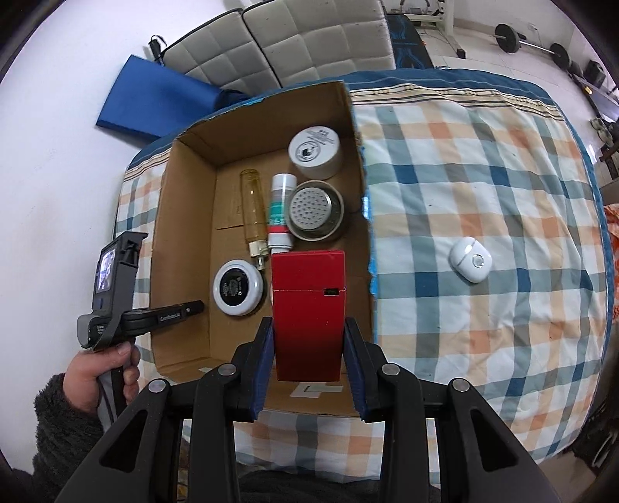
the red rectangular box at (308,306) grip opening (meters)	0.033
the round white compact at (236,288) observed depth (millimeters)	304
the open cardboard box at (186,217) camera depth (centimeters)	31.3
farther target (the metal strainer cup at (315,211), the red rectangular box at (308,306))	metal strainer cup
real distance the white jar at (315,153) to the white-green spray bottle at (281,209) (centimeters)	8.6
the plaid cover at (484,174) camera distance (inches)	9.7
